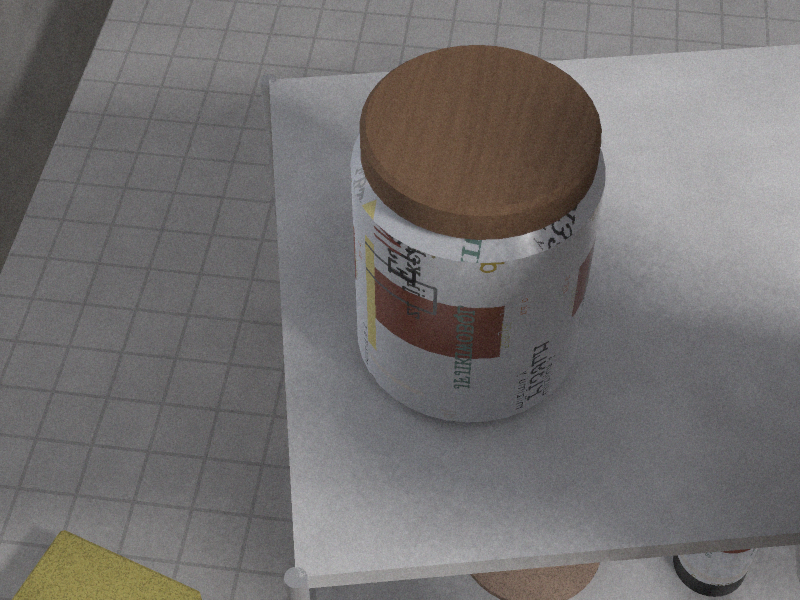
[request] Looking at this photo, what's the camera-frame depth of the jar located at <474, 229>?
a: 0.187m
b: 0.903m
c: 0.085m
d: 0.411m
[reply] d
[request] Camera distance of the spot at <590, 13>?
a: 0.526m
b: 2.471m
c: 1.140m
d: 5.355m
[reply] c
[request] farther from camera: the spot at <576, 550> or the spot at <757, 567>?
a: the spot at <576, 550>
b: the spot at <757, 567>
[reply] b
